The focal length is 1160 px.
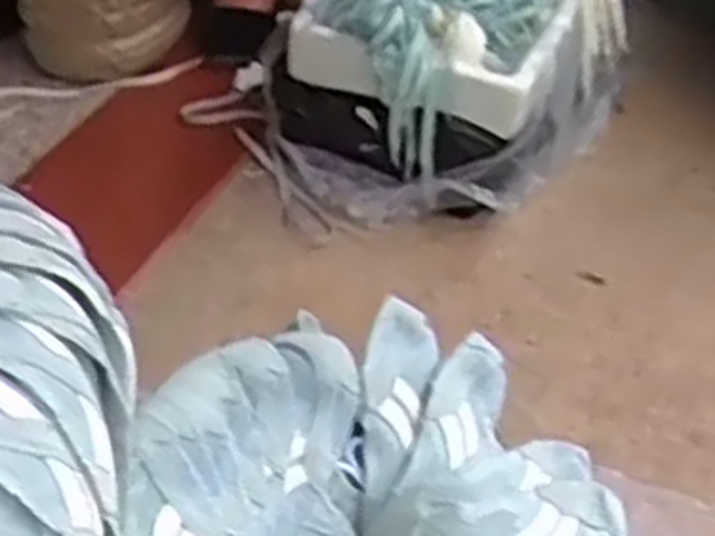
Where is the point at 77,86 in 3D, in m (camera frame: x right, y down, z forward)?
(-0.335, -0.216, 1.386)

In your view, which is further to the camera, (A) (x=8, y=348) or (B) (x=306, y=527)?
(B) (x=306, y=527)

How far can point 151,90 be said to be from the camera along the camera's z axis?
1.370m

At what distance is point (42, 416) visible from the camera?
2.019ft

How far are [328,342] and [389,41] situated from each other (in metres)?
0.399

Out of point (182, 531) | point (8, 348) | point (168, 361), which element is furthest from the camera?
point (168, 361)

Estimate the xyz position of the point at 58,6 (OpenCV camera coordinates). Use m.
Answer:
(-0.341, -0.297, 1.328)

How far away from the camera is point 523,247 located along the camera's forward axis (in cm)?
119.8

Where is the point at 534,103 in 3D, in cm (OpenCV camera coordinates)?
(16.8, -15.5, 115.4)

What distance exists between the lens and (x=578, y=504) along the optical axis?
2.675ft

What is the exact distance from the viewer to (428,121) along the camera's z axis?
1.176 meters

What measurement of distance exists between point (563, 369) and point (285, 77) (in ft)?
1.369

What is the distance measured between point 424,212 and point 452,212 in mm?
29

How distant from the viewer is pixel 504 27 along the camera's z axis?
1.244 m

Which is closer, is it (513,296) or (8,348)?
(8,348)

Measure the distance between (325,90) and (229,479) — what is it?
1.803 feet

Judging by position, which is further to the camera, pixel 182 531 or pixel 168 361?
pixel 168 361

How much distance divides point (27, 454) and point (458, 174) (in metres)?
0.676

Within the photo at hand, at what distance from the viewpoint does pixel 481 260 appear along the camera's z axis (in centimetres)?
117.5

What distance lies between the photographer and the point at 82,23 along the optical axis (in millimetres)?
1329

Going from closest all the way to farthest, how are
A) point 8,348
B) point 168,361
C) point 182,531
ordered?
point 8,348 < point 182,531 < point 168,361

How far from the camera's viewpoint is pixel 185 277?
1138 millimetres

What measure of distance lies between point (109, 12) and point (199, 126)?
0.161 metres
